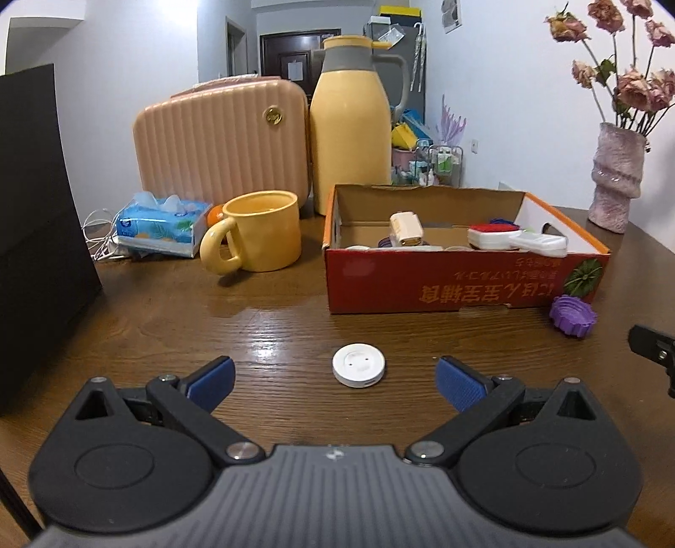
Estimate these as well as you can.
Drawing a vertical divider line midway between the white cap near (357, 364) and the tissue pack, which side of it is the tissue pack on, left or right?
Left
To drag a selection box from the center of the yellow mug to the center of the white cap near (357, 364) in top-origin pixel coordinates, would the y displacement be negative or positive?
Positive
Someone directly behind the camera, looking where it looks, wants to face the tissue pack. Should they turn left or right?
Left
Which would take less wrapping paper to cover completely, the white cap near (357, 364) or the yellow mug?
The white cap
